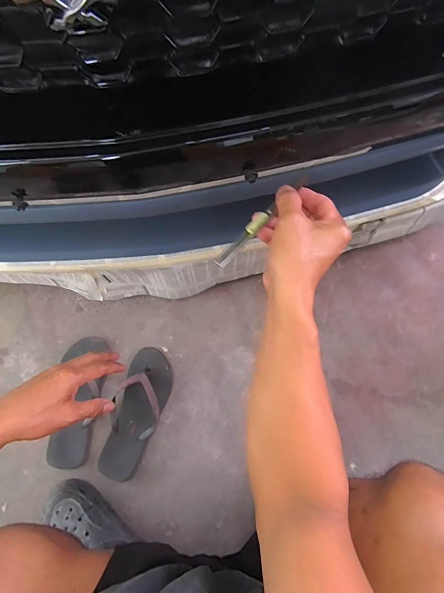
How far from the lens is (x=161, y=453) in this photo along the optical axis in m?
0.645

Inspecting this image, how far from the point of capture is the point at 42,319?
0.702 m

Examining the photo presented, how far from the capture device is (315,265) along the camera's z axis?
0.294 m

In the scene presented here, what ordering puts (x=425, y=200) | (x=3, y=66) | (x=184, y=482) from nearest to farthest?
(x=3, y=66) < (x=425, y=200) < (x=184, y=482)

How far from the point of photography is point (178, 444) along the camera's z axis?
2.125 ft

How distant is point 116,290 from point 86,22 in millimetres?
492

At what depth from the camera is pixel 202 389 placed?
67.3cm

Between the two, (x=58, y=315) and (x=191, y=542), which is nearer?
(x=191, y=542)

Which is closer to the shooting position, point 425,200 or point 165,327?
point 425,200

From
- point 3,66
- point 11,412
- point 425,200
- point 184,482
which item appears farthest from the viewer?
point 184,482

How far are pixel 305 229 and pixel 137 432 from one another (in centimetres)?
55.8

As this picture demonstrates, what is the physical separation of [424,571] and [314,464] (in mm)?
125

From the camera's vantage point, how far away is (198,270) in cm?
58.5

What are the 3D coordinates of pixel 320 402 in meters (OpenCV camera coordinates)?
(0.095, 0.102, 0.291)

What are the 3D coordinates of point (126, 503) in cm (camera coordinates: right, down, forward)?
(-19.9, 42.9, 62.6)

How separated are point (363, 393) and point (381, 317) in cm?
17.9

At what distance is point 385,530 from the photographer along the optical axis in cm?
28.7

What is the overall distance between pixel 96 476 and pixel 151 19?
0.739 meters

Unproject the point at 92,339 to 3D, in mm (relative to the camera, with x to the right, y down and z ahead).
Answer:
(-288, 95, 670)

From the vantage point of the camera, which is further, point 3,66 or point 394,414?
point 394,414

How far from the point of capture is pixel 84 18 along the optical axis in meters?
0.205

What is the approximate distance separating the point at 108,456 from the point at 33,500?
7.16 inches

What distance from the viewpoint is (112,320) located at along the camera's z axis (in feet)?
2.310
